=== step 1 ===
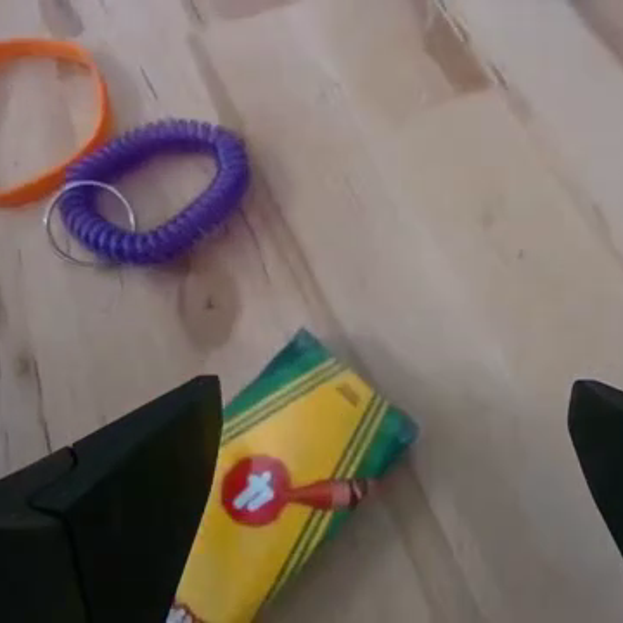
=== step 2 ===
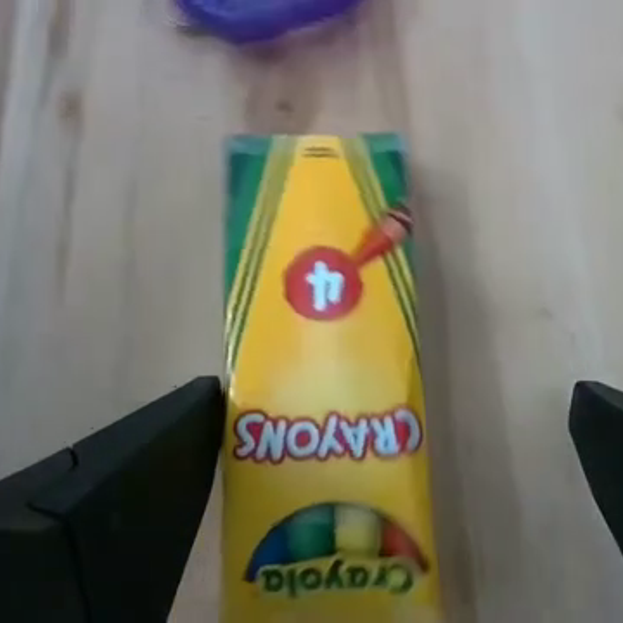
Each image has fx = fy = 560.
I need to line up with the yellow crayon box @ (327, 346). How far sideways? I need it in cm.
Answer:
left 1.3 cm
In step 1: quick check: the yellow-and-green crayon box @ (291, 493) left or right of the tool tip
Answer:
left
